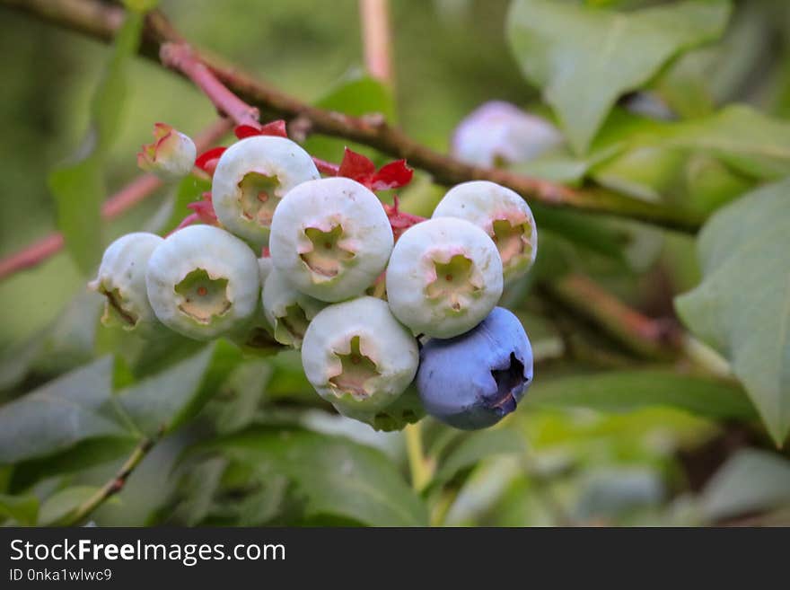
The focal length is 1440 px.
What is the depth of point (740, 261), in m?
0.220
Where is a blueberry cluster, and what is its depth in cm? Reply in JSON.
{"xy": [342, 286], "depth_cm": 15.9}
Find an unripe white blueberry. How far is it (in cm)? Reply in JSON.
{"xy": [330, 238], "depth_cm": 15.8}
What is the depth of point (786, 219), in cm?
22.3
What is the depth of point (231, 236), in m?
0.167
